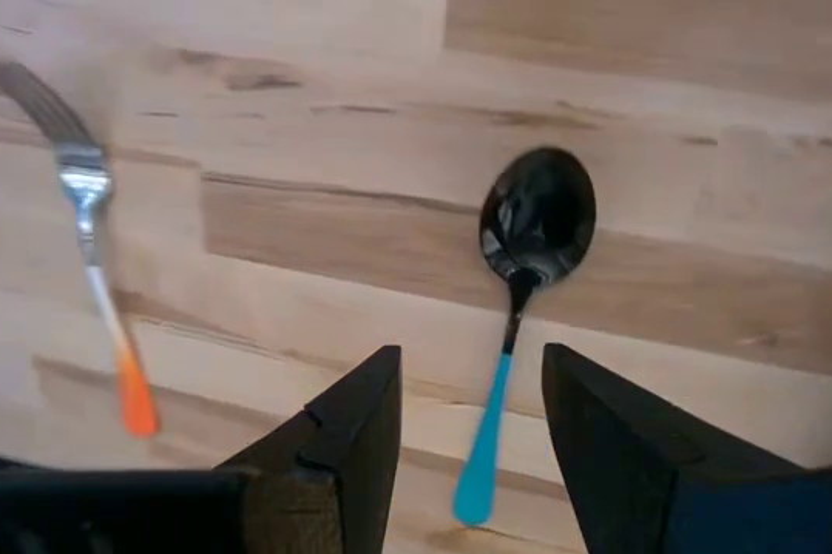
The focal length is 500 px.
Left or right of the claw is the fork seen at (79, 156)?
Left.

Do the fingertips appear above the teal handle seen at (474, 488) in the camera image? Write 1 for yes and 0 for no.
1.

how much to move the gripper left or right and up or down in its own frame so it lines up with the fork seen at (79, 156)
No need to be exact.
Left by 17 cm, then up by 3 cm.

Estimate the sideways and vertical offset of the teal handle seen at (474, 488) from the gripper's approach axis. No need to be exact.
Right by 1 cm, then down by 14 cm.

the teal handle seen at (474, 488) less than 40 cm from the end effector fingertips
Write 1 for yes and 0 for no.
1

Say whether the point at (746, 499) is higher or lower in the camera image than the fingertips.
Lower.

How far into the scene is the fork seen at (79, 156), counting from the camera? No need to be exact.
23 cm.

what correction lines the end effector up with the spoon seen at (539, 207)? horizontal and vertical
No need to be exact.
Right by 3 cm, then up by 1 cm.

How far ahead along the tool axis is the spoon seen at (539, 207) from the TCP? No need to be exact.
9 cm.

